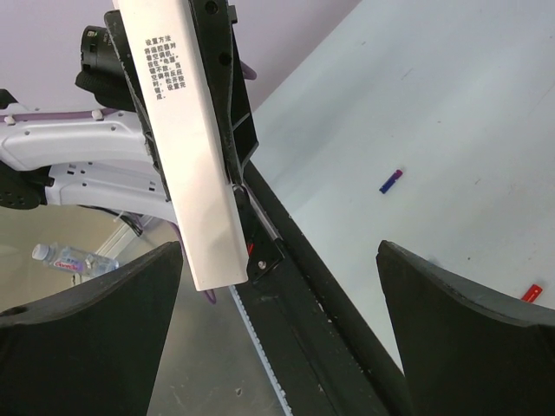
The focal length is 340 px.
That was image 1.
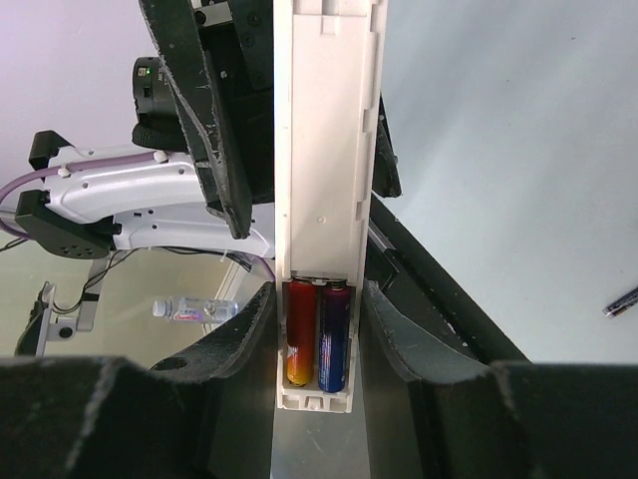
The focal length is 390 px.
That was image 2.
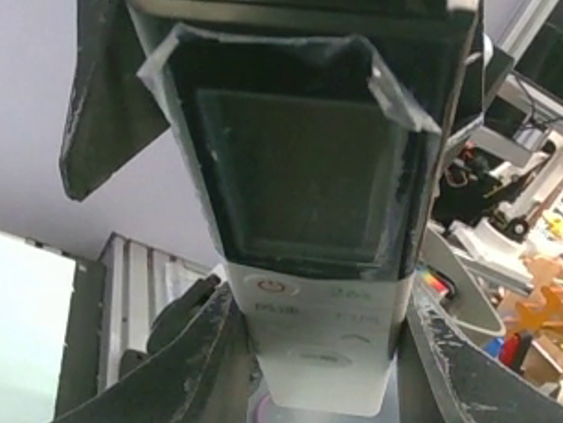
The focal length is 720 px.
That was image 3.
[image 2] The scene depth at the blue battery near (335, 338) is 0.132 meters.
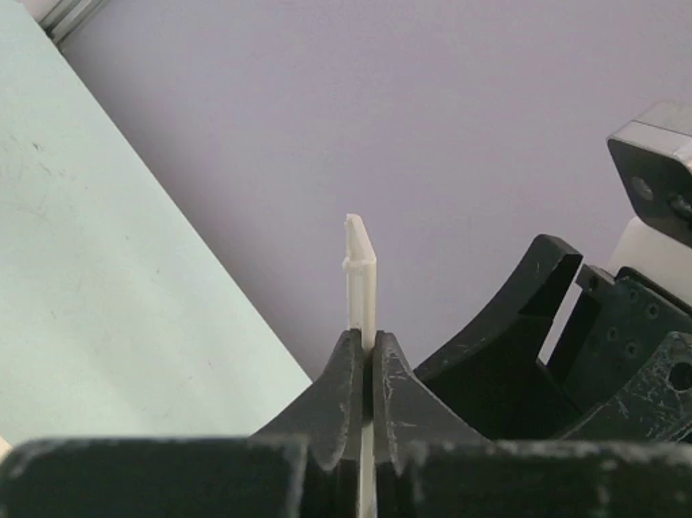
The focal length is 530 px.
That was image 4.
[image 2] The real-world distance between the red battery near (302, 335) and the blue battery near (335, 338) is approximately 0.011 meters.
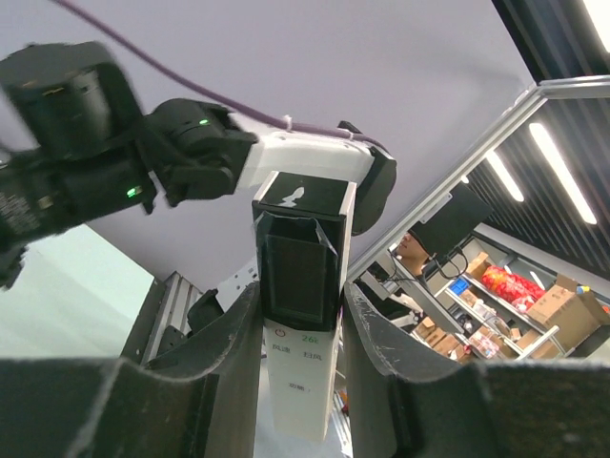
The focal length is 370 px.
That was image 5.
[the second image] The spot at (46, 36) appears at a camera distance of 0.571 meters.
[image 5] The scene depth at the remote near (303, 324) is 0.136 meters.
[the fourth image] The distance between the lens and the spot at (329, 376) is 0.108 meters.
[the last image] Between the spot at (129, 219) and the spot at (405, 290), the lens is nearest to the spot at (129, 219).
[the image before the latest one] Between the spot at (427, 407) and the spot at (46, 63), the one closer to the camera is the spot at (427, 407).
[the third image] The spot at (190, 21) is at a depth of 0.064 meters.
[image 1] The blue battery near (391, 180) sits 0.515 meters from the camera.
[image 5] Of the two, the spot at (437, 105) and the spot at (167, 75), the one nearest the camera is the spot at (167, 75).
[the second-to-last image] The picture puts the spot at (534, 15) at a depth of 0.647 meters.
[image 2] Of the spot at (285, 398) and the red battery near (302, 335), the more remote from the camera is the red battery near (302, 335).
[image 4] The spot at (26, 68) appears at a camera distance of 0.629 meters.
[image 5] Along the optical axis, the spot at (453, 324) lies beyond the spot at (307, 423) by 0.865 meters.
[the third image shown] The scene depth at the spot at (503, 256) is 1.503 meters.
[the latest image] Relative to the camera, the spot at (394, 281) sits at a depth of 1.111 meters.
